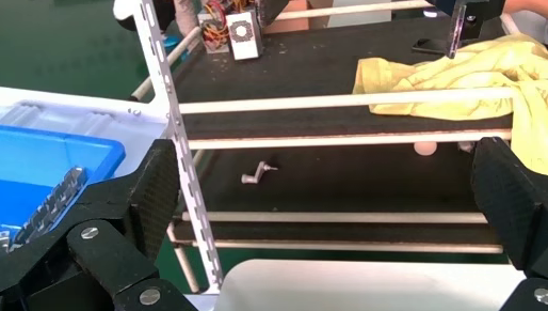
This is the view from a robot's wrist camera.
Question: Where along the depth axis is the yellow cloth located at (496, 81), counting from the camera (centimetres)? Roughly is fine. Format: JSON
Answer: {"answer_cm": 101}

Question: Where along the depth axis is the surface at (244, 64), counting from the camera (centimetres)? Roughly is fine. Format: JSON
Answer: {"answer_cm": 156}

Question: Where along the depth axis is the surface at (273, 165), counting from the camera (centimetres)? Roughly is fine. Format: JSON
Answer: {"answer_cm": 162}

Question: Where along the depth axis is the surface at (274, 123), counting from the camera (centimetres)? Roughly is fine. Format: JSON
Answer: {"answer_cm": 122}

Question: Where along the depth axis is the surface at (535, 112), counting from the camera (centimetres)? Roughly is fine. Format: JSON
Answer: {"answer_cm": 96}

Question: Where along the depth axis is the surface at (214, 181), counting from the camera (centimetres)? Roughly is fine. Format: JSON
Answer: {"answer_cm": 158}

